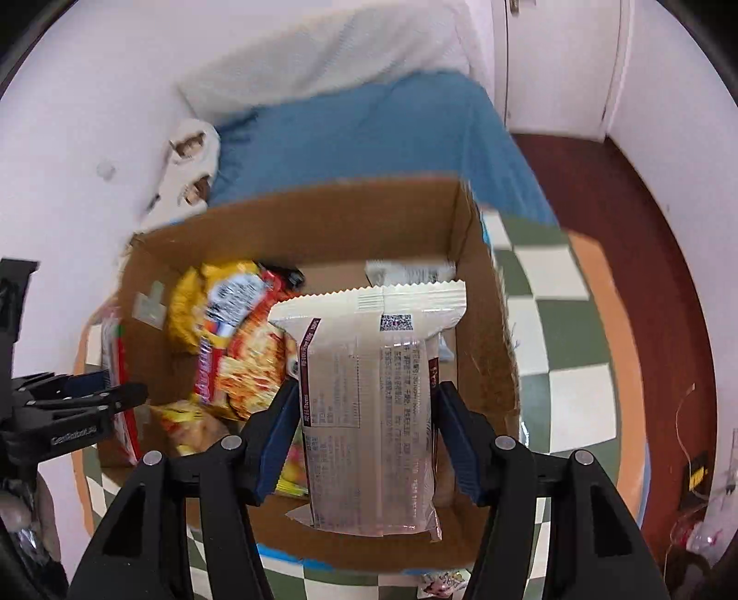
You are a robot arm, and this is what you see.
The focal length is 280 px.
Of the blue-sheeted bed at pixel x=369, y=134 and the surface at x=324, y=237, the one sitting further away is the blue-sheeted bed at pixel x=369, y=134.
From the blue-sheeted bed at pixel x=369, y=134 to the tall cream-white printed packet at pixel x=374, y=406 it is 103 centimetres.
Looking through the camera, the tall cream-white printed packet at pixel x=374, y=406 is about 10 centimetres away.
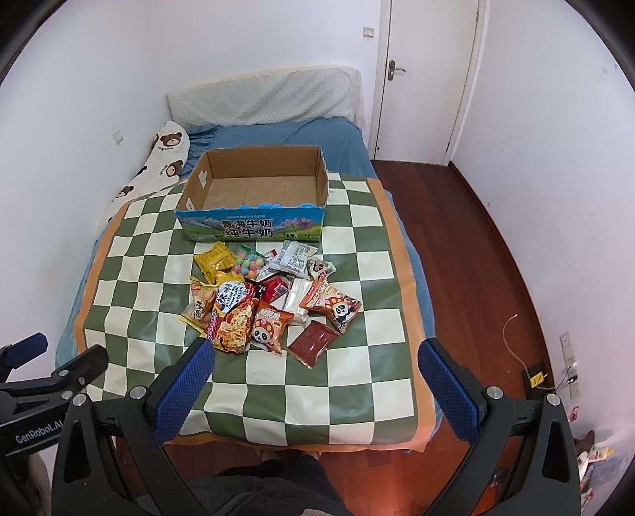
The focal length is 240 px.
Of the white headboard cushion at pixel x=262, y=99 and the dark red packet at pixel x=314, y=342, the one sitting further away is the white headboard cushion.
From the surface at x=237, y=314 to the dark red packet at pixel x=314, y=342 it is 15 centimetres.
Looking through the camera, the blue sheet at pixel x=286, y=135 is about 145 centimetres away.
